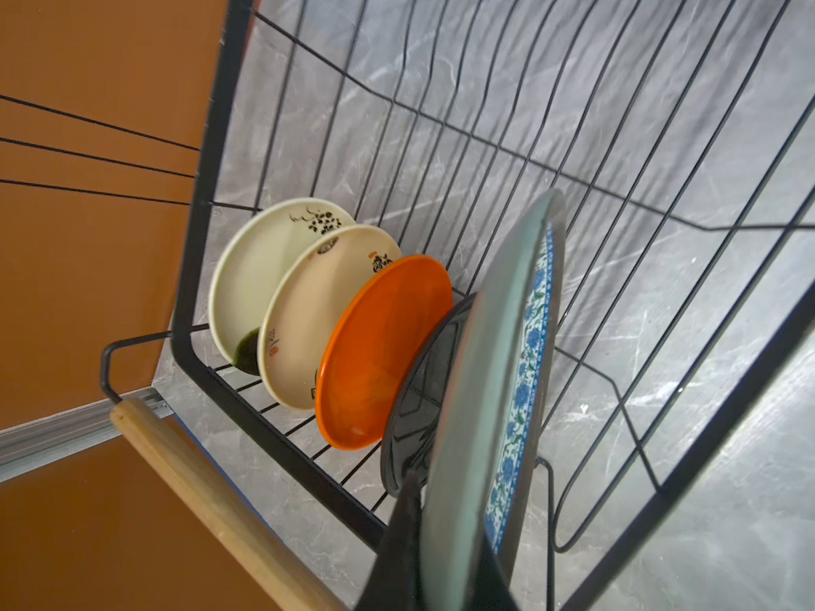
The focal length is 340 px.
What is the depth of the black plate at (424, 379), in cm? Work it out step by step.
Real size ≈ 11.2 cm
Edges: (394, 496), (441, 321)
Size in the image = sqrt((441 - 394)^2 + (496 - 321)^2) = 181 px
Distance = focal length * real size / size in the image = 340 * 11.2 / 181 = 21.0 cm
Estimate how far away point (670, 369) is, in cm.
26.7
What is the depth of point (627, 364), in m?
0.28
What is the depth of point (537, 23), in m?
0.28
